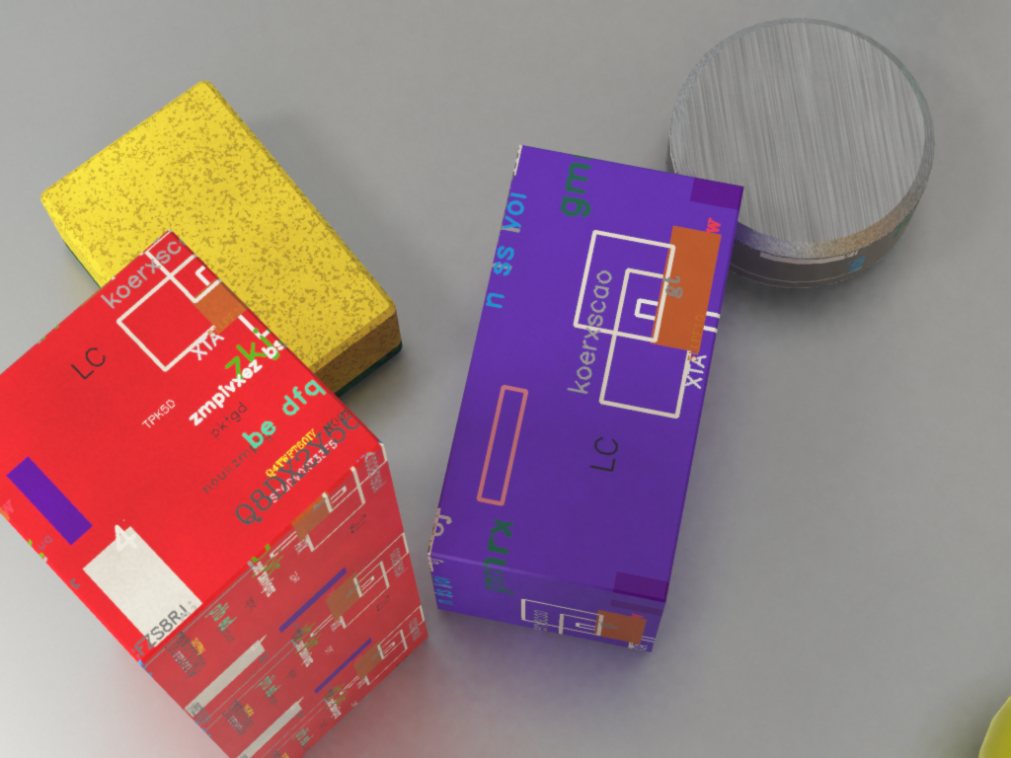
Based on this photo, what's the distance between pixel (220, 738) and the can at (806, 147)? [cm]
27.0
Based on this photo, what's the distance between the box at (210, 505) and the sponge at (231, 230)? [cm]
22.4
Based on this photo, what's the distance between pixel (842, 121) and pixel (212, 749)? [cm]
28.1
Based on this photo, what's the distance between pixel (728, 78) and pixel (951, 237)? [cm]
9.3
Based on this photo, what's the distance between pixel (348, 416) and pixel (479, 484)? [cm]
14.5
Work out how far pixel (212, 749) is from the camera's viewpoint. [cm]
64.9
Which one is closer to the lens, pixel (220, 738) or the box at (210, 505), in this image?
box at (210, 505)
